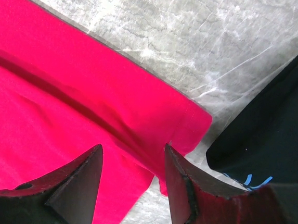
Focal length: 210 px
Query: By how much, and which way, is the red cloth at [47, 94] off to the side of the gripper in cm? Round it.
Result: left by 7
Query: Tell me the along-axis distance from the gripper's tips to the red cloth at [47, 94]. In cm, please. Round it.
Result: 5
